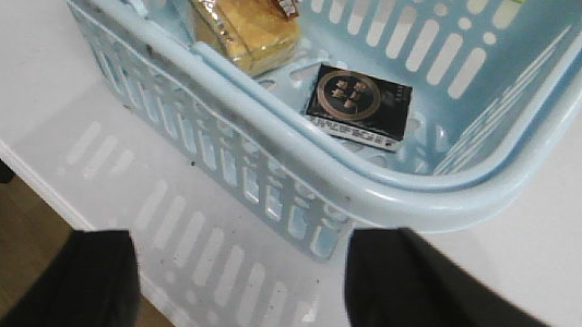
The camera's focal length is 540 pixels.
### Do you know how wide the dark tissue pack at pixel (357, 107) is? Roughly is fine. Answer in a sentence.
The dark tissue pack at pixel (357, 107) measures 7cm across.

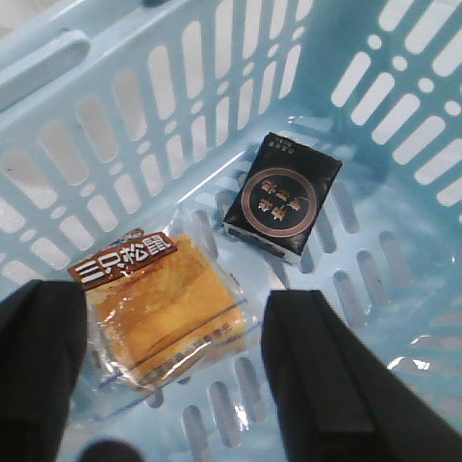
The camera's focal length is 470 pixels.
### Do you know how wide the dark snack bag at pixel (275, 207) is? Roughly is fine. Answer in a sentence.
The dark snack bag at pixel (275, 207) measures 5cm across.

